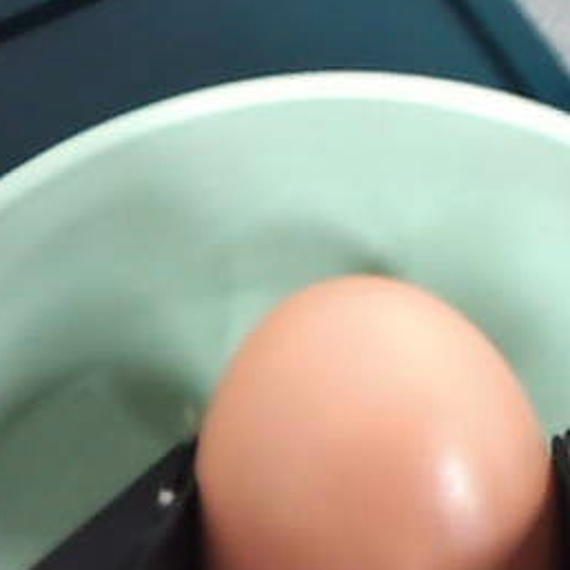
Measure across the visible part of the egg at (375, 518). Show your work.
Real size ~ 3.8 cm
Opposite edges: (202, 531), (554, 506)
Apparent size = sqrt((554 - 202)**2 + (531 - 506)**2) = 353 px
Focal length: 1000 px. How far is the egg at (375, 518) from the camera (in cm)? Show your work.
Depth = focal length * real size / apparent size = 1000 * 3.8 / 353 = 10.8 cm
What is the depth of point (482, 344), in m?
0.115
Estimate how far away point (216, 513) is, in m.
0.109
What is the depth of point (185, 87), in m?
0.193
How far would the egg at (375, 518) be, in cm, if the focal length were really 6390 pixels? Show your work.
Depth = focal length * real size / apparent size = 6390 * 3.8 / 353 = 68.8 cm
